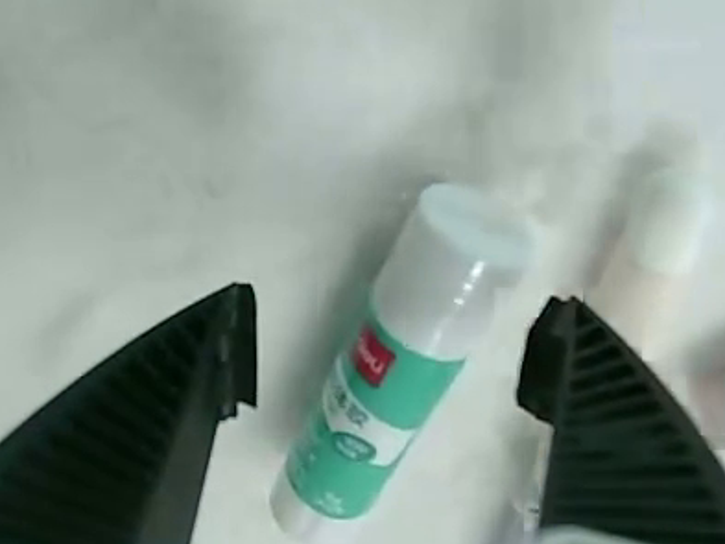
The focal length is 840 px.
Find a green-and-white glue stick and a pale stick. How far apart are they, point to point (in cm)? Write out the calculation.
Green-and-white glue stick: pixel (408, 347), depth ~ 14.6 cm
Pale stick: pixel (657, 227), depth ~ 15.0 cm
Gap across the image ~ 4.9 cm
Depth gap = 15.0 - 14.6 = 0.4 cm
Straight-line distance = sqrt(gap across the image**2 + depth gap**2) = sqrt(4.9**2 + 0.4**2) = 4.9 cm
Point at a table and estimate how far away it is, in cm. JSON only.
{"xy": [69, 34], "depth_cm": 14.3}
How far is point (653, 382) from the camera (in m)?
0.106
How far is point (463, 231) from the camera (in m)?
0.141
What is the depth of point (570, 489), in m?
0.087
